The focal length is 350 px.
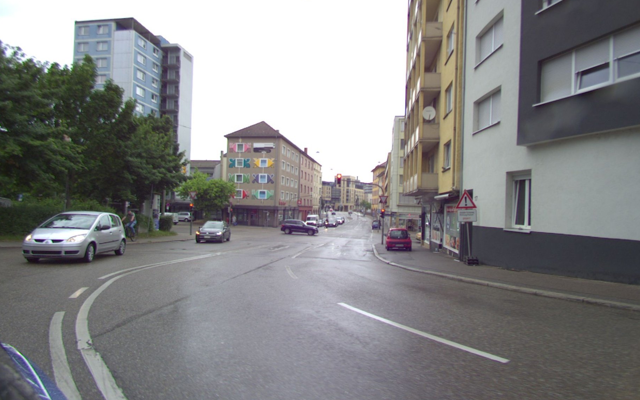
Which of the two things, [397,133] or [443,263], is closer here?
[443,263]

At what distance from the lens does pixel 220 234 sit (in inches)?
932

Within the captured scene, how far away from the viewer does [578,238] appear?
32.8ft

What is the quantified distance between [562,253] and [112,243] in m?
14.4

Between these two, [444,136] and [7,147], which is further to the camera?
[444,136]

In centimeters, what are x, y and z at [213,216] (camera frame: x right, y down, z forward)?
(-1946, 292, 6347)

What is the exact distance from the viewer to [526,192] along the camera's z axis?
12.8m

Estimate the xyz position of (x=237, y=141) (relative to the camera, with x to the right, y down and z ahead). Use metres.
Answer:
(-15.09, -10.31, 63.76)

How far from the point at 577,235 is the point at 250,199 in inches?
2230

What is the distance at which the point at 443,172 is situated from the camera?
19636 millimetres

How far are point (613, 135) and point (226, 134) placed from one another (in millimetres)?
60541

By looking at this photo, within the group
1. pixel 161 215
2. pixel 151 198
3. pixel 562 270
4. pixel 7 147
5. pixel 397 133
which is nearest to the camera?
pixel 562 270

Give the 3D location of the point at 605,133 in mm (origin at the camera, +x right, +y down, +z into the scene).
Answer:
(7550, -1711, 9442)

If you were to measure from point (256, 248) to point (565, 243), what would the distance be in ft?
49.0

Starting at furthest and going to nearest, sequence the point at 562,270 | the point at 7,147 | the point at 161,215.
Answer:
the point at 161,215 > the point at 7,147 > the point at 562,270

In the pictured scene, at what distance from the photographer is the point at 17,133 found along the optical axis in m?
15.7

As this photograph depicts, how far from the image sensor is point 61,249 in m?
10.1

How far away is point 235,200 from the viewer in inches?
2503

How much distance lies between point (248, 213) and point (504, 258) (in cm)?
5403

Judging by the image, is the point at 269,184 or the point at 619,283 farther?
the point at 269,184

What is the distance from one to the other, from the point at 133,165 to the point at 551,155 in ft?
77.4

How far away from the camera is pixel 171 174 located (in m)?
25.5

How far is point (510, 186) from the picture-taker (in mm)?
12671
